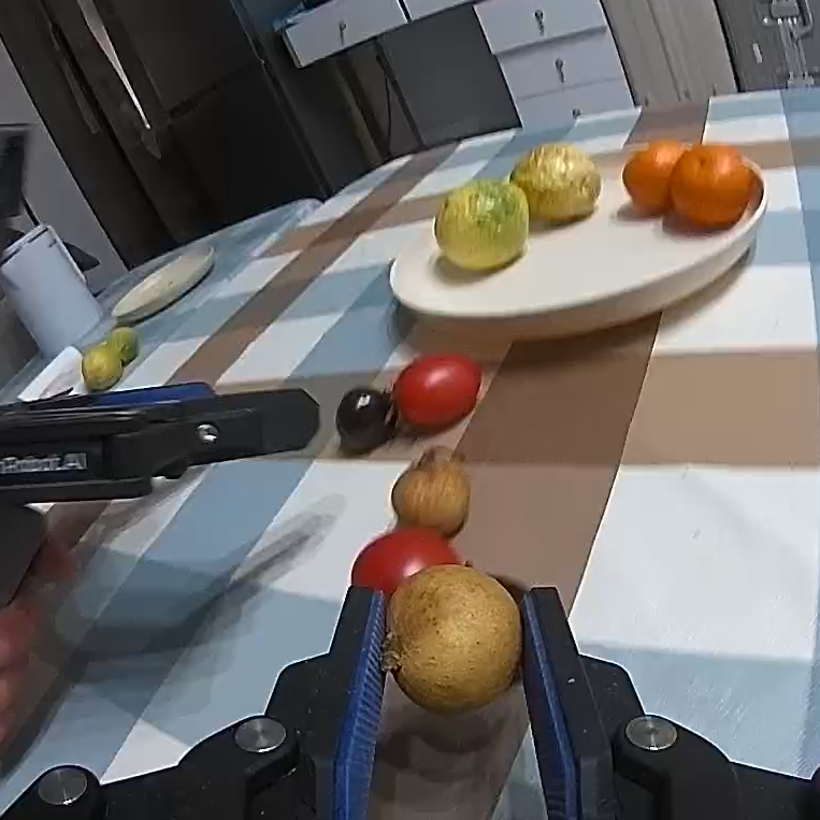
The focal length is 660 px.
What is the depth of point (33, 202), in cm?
274.3
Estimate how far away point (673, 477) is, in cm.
19.8
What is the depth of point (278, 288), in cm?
48.5
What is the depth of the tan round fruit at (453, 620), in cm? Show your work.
True size ≈ 2.7 cm
Opposite edges: (453, 565), (453, 713)
Size in pixels = 713 - 565 = 148 px
Distance from the camera = focal length × true size / size in pixels = 660 × 2.7 / 148 = 12.0 cm
